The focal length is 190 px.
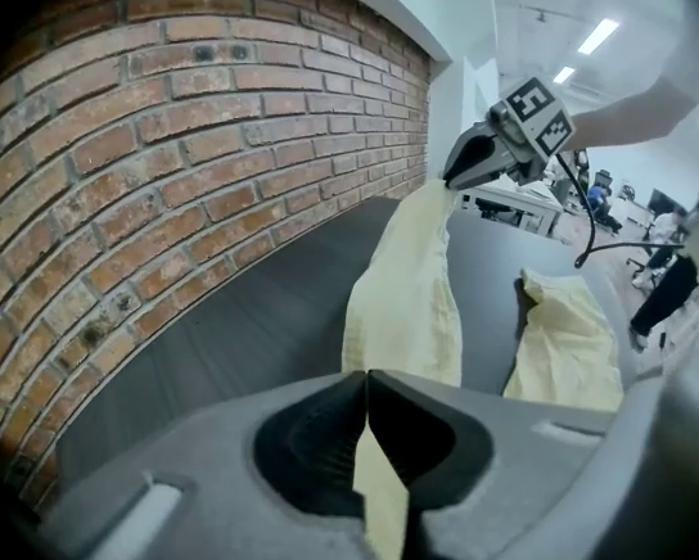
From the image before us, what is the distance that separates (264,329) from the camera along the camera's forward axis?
0.29m

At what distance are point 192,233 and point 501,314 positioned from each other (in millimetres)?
563

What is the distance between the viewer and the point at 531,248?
0.38 metres

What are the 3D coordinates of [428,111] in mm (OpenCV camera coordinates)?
(432, -974, 840)

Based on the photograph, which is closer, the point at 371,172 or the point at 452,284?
the point at 452,284

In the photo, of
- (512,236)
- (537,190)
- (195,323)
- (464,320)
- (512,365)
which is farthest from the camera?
(537,190)

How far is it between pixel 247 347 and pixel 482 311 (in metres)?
0.37

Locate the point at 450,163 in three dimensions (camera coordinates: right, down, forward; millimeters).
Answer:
(150, -178, 244)

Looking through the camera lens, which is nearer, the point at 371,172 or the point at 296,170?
the point at 296,170

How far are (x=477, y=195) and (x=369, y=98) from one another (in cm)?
73.7

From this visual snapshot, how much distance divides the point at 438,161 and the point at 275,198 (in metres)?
1.06

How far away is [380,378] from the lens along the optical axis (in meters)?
0.10

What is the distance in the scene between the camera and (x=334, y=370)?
0.23 metres

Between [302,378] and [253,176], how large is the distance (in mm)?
394

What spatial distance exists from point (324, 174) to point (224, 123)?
29.0 cm

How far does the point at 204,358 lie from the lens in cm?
25.7

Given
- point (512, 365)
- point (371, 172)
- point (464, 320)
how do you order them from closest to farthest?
point (512, 365), point (464, 320), point (371, 172)

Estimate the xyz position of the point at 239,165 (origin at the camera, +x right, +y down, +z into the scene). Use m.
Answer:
(-0.224, -0.227, 0.331)

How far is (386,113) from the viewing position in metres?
0.59

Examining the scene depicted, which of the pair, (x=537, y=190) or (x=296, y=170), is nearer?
(x=296, y=170)

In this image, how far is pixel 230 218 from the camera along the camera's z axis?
1.186ft

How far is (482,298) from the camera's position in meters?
0.29

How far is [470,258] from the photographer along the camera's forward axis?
0.38m
